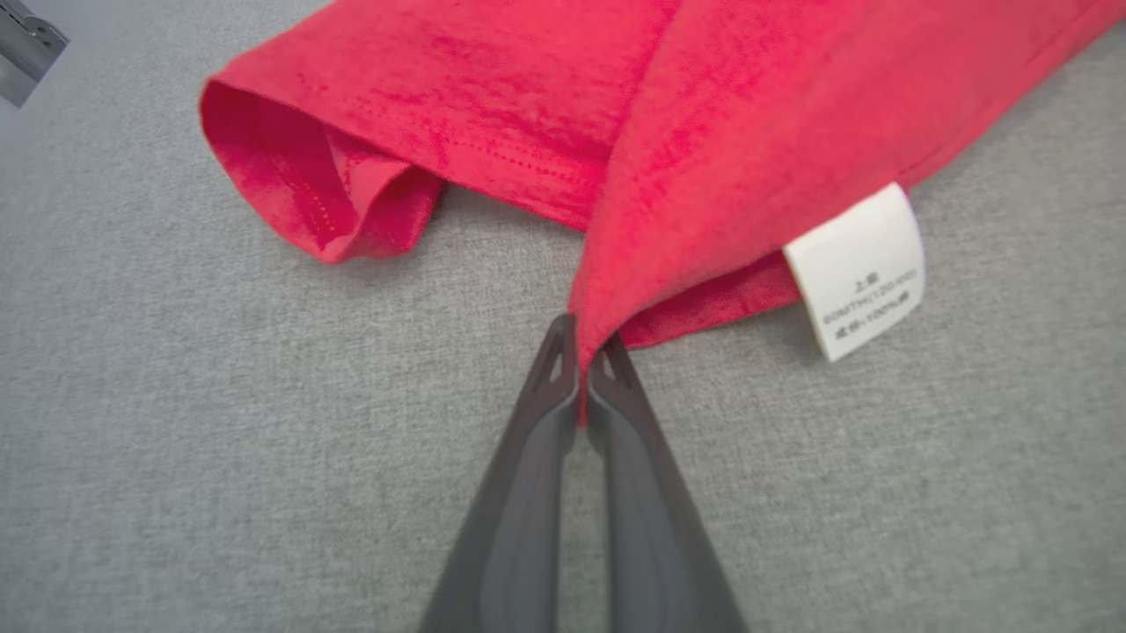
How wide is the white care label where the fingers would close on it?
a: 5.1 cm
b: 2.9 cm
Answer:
b
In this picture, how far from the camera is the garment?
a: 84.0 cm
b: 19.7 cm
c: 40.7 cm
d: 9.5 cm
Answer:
d
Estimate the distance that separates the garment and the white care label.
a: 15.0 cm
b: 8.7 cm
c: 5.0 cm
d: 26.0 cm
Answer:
c
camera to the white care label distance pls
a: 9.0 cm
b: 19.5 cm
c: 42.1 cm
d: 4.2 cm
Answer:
a
